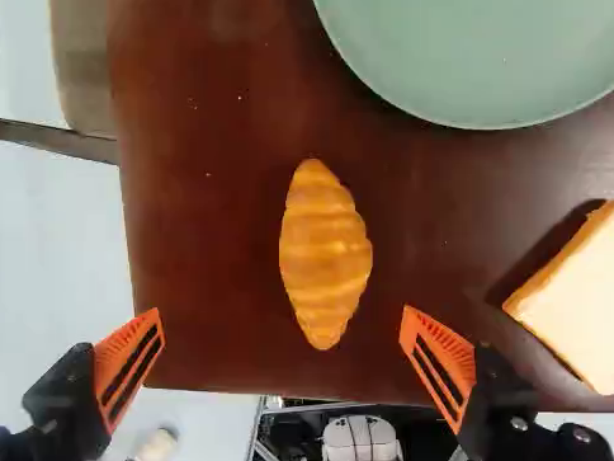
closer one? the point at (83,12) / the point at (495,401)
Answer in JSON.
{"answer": "point at (495,401)"}
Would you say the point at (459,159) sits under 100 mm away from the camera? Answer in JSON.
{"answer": false}
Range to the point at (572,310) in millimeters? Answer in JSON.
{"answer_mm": 234}
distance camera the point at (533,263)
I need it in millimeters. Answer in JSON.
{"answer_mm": 248}
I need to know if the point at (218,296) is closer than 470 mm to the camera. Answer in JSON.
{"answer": true}
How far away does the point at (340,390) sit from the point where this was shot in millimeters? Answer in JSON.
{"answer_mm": 265}
